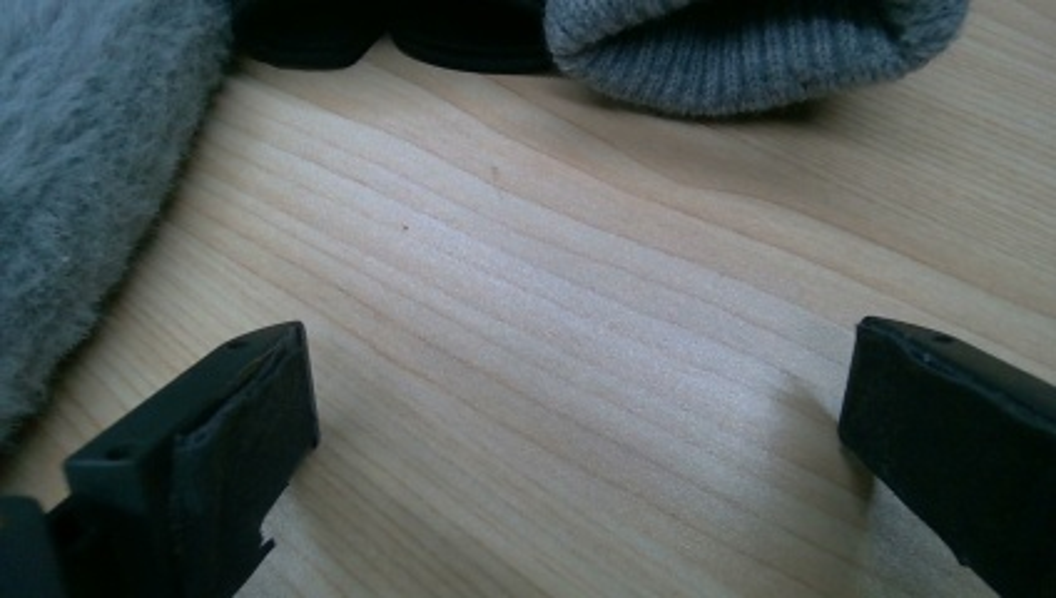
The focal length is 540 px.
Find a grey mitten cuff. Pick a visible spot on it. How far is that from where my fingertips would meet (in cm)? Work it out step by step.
Where the fingertips would meet: pixel (569, 330), depth ≈ 11.2 cm
Grey mitten cuff: pixel (683, 56), depth ≈ 11.9 cm
Forward = object depth - fingertip depth = 11.9 - 11.2 = 0.7 cm
Right of the fingertips ≈ 2.6 cm
Down from the fingertips ≈ -6.0 cm
Straight-line distance = √(forward² + right² + down²) = √(0.7² + 2.6² + (-6.0)²) = 6.6 cm
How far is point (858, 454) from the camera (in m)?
0.093
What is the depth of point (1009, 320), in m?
0.107
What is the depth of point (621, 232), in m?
0.117
